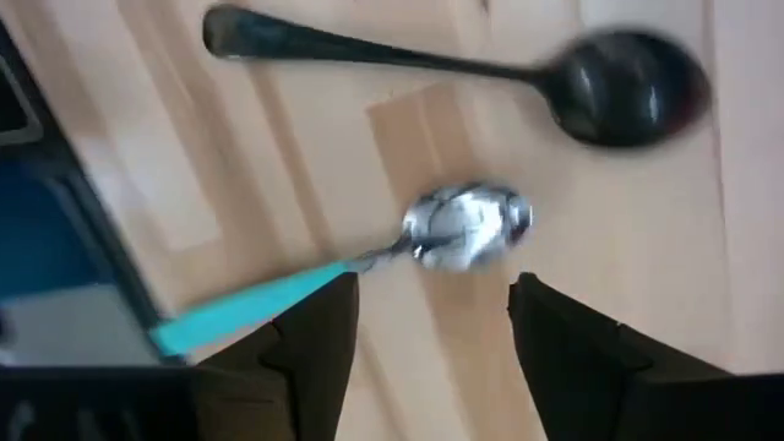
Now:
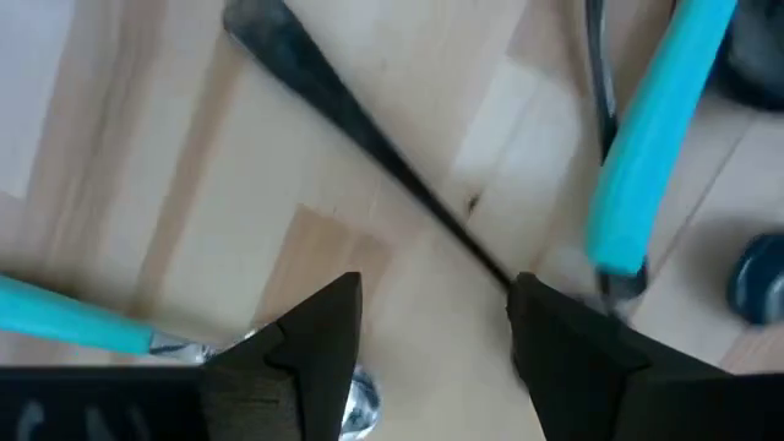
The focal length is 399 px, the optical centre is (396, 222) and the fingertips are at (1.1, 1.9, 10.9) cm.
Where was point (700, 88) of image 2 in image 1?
out of view
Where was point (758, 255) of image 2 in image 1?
out of view
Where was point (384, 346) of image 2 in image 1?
[506, 162]
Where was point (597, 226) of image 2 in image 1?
out of view
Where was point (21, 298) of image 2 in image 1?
[257, 296]
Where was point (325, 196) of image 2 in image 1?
[377, 91]
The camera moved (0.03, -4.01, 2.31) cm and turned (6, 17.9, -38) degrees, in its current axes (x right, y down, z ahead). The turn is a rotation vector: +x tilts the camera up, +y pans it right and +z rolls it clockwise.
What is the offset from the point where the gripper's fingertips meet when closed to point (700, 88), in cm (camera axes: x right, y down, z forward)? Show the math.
Same point in image 1: out of view, so can't triangulate
Depth by eye ≈ 11.8 cm
Right of the camera = (x - centre x) × depth / focal length = (700 - 396) × 11.8 / 399 = 9.0 cm
Down from the camera = (y - centre y) × depth / focal length = (88 - 222) × 11.8 / 399 = -4.0 cm
Offset = (right, down, depth) - fingertips = (9.0, -4.0, 11.8) - (1.1, 1.9, 10.9) = (7.9, -5.9, 0.9) cm
If I closed now, would that point be between the fingertips? no
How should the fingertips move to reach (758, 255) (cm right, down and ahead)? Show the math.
Same point in image 1: out of view, so can't triangulate
Depth by eye ≈ 13.8 cm
Right of the camera ≈ 12.7 cm
Down from the camera ≈ 1.1 cm
Offset = (right, down, depth) - fingertips = (12.7, 1.1, 13.8) - (1.1, 1.9, 10.9) = (11.6, -0.8, 2.9) cm
If I closed now, would that point be between the fingertips? no
